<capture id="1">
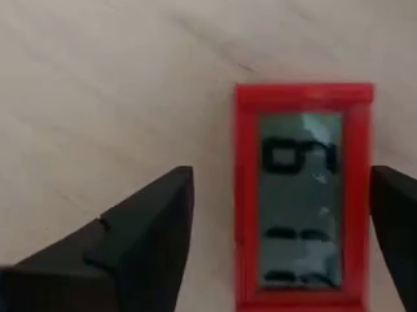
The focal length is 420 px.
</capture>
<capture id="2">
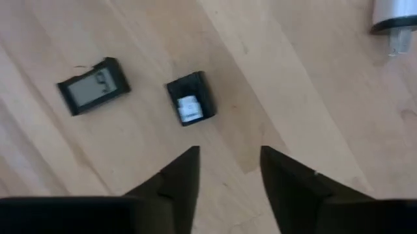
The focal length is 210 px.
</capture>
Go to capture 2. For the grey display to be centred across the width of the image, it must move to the right.
